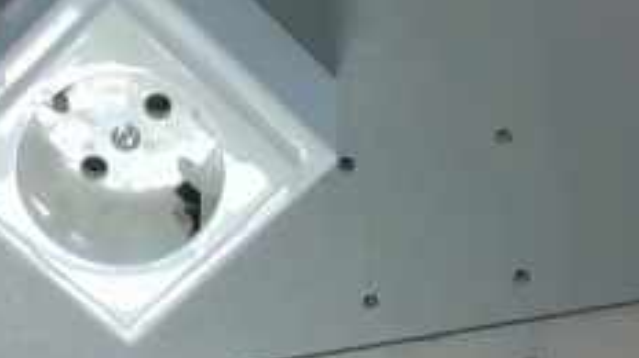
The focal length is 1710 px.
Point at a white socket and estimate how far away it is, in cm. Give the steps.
Pixel: (133, 119)
Endpoints: (11, 246), (251, 0)
Apparent span = √((251 - 11)² + (246 - 0)²) = 344 px
Actual span ≈ 7.0 cm
Distance = focal length · actual span / apparent span = 1710 · 7.0 / 344 = 34.8 cm
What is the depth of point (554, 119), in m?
0.377
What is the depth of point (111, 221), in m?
0.342
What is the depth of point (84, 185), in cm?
34.4
